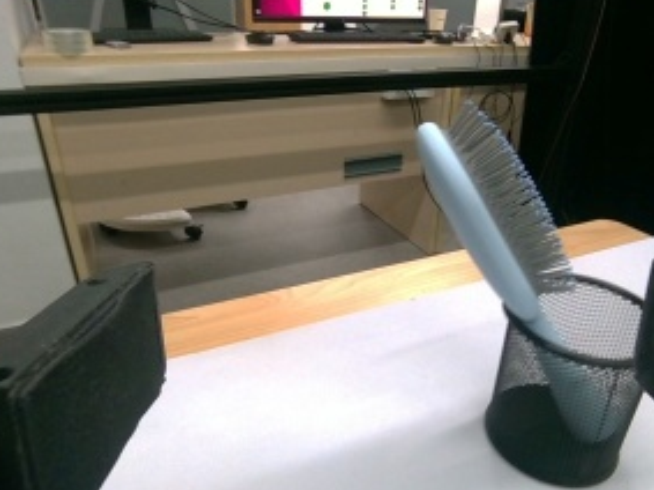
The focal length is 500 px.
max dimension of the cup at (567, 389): 12.5 cm
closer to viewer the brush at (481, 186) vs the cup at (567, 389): the brush
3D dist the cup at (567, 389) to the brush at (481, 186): 12.2 cm
